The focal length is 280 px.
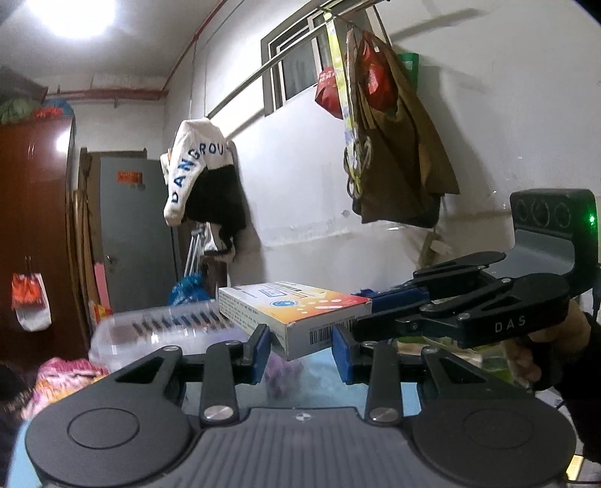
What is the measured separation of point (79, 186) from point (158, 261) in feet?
3.904

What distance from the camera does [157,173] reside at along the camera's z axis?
248.6 centimetres

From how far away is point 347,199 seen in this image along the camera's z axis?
1042mm

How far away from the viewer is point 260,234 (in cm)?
147.2

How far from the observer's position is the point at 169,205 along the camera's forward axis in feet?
4.115

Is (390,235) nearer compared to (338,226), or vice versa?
(390,235)

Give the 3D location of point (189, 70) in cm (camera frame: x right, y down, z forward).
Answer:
(-107.4, -189.3, 204.9)

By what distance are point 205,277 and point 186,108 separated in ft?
5.228

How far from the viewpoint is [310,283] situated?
124.2cm

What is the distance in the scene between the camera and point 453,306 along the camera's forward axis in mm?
144

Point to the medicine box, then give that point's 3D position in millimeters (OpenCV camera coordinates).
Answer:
(292, 312), at (-5, 28, 171)

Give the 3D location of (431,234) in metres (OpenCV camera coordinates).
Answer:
(0.394, -0.096, 0.776)

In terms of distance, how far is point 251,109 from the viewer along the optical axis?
1.405 meters

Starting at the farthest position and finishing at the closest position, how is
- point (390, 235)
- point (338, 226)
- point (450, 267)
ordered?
point (338, 226) → point (390, 235) → point (450, 267)

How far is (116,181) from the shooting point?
2187 millimetres

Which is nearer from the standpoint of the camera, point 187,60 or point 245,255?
point 245,255

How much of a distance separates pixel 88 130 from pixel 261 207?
8.002ft

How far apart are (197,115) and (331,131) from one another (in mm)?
1500
